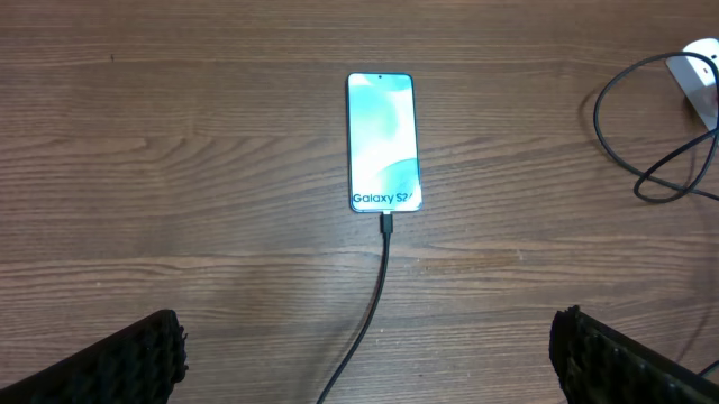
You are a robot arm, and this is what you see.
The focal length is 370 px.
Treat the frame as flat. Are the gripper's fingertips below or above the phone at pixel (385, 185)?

below

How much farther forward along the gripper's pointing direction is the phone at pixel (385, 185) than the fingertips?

11.2 inches

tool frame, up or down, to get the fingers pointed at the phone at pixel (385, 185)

down

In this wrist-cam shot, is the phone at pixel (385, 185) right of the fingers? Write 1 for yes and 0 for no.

1

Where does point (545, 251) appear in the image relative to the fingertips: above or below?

above

